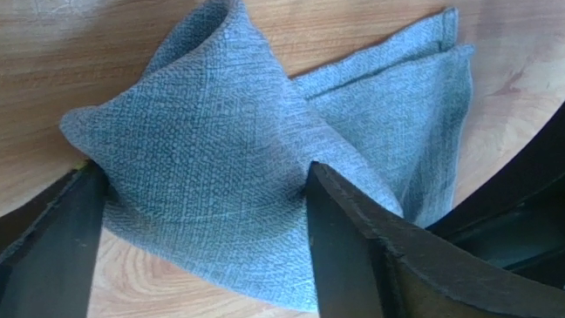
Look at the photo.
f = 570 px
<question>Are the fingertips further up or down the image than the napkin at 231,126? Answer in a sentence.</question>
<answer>In the image, the fingertips appear further down.</answer>
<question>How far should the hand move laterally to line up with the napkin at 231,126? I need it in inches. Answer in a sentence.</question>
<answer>Measured sideways from the fingers, the position of the napkin at 231,126 is 0.3in to the right.</answer>
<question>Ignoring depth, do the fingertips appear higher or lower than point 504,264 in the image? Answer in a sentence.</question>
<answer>In the image, the fingertips appear higher than point 504,264.</answer>
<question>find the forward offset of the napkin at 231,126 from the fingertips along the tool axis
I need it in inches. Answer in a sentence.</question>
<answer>Counting only the direction the gripper points, the napkin at 231,126 is ahead of the jaw tips by 0.3in.</answer>
